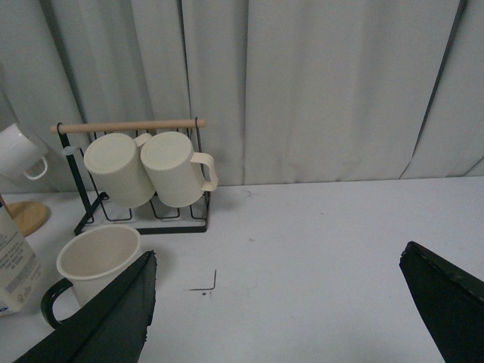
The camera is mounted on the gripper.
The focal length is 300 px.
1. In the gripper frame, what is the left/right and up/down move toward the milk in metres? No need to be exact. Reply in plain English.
That's 0.25 m left and 0.17 m down.
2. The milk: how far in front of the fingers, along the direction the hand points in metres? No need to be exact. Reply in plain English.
0.16 m or so.
